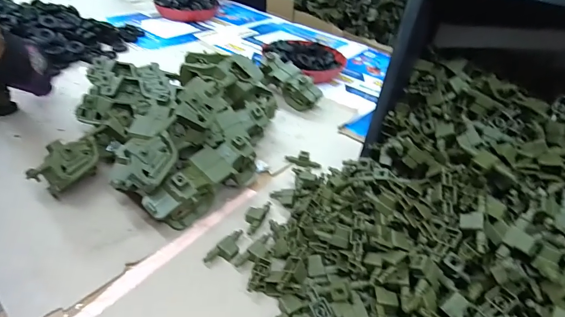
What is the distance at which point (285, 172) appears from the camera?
2.099ft

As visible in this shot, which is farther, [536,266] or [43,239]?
[43,239]

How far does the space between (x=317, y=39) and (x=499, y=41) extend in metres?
0.88

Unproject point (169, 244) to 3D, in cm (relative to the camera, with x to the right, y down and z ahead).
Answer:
(-15.7, 11.8, 49.5)

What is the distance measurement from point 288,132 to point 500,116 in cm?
39.1

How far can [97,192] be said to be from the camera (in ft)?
1.85

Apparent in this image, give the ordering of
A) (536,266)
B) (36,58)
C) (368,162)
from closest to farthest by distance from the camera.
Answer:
(536,266)
(368,162)
(36,58)

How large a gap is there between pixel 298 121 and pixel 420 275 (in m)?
0.47

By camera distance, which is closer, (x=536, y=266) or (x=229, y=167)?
(x=536, y=266)

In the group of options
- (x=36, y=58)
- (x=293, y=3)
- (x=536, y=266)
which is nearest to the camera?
(x=536, y=266)

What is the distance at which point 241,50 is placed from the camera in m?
1.13

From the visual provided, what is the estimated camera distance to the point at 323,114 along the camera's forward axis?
2.775 feet

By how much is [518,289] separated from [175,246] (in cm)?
40.6

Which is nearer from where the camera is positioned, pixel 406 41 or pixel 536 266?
pixel 536 266

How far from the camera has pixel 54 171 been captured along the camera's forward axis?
0.51 metres

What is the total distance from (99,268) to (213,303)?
0.495ft

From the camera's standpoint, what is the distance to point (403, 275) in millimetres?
403

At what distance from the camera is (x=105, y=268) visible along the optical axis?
0.45 metres

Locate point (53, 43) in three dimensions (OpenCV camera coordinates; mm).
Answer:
(-609, -308, 920)

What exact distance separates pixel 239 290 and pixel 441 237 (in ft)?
0.83

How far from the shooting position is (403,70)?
50.4 centimetres

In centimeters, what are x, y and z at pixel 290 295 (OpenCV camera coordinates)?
(1.0, 16.7, 44.1)

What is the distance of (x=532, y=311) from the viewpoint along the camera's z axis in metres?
0.36
